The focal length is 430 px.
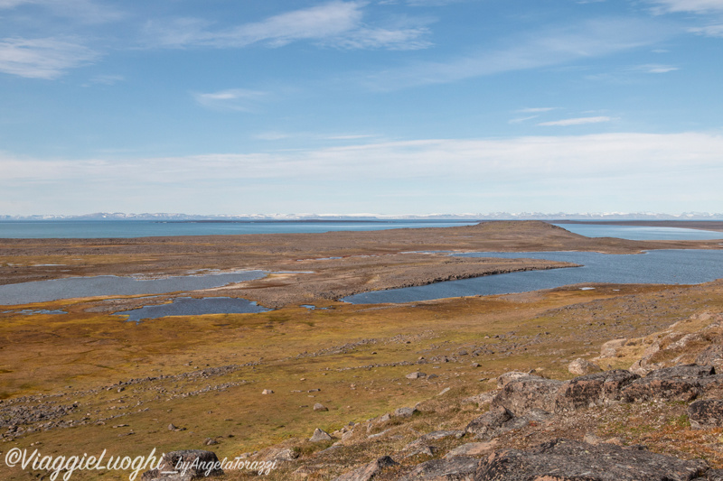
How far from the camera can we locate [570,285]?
77562 millimetres

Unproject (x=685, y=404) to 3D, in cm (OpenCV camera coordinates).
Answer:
(902, 458, 1202)

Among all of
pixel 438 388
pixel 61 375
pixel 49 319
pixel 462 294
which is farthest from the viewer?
pixel 462 294

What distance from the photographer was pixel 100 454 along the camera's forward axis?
1947 cm

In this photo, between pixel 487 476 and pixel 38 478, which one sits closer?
pixel 487 476

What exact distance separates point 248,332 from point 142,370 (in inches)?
561

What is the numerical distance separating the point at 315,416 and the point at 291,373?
9.02m

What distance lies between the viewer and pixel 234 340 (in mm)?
44000

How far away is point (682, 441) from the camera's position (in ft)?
33.2

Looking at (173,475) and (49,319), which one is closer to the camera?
(173,475)

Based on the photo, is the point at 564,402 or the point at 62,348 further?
the point at 62,348

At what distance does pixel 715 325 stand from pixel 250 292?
6188 cm

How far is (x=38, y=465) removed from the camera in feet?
61.2

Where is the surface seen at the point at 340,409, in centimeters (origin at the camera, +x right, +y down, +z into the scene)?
(-119, 949, 2425)

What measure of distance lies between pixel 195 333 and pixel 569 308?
43305 millimetres

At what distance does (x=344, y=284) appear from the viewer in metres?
79.0

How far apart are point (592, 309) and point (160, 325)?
50411mm

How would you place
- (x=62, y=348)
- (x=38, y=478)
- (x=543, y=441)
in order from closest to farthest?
(x=543, y=441) < (x=38, y=478) < (x=62, y=348)

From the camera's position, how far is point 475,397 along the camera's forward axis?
20.2m

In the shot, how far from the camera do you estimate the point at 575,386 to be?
1431cm

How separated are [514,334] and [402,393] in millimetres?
18627

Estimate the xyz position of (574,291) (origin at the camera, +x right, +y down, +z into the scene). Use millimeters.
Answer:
(35226, 8377, 71500)

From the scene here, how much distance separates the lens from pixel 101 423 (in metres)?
23.3
